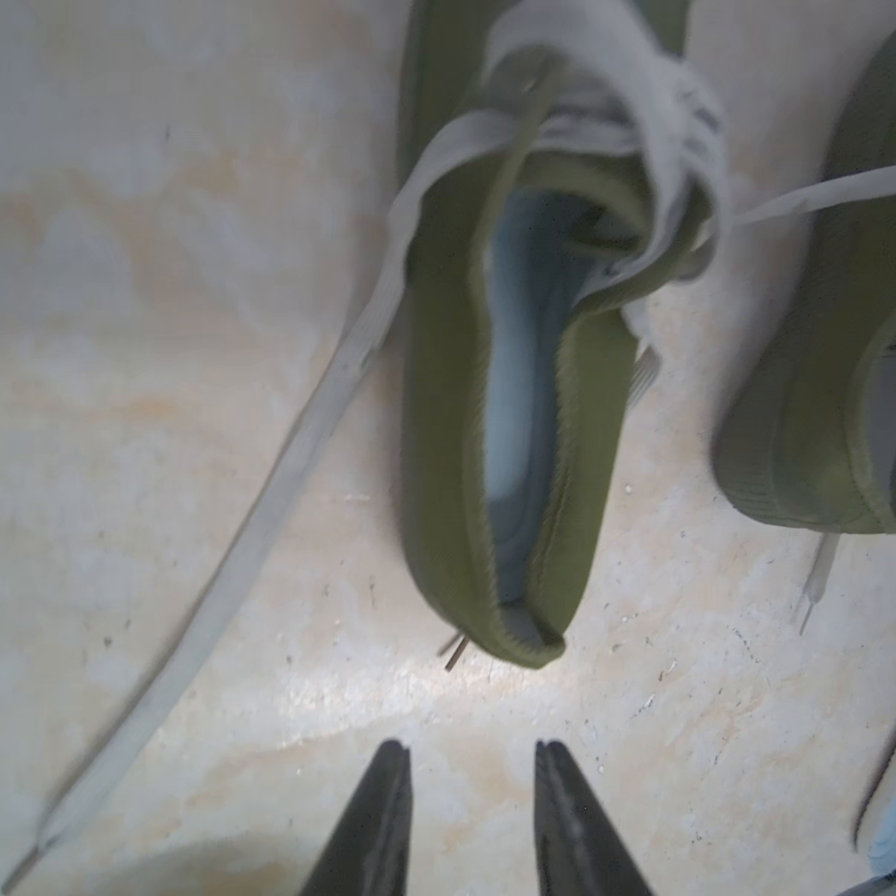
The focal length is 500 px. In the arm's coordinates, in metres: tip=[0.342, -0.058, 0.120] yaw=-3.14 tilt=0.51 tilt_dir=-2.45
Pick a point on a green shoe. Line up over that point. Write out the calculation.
Green shoe: pixel (832, 402)
Going straight down, the gripper lands at: (344, 569)
Error right in the picture ~ 0.188 m
Error up in the picture ~ 0.060 m
Picture right, in the arm's axes = (cos(yaw), sin(yaw)) = (cos(-3.14), sin(-3.14)) = (-1.000, -0.002)
Picture up, in the arm's axes = (-sin(yaw), cos(yaw)) = (0.002, -1.000)
Move = error right * picture right + error up * picture up = 0.188 * (-1.000, -0.002) + 0.060 * (0.002, -1.000) = (-0.188, -0.060) m
New position = tip + move = (0.342, -0.058) + (-0.188, -0.060) = (0.154, -0.118) m
Length of the move = sqrt((-0.188)**2 + (-0.060)**2) = 0.197 m
Lined up to begin with (within 0.02 m)? 0.197 >= 0.02, so no
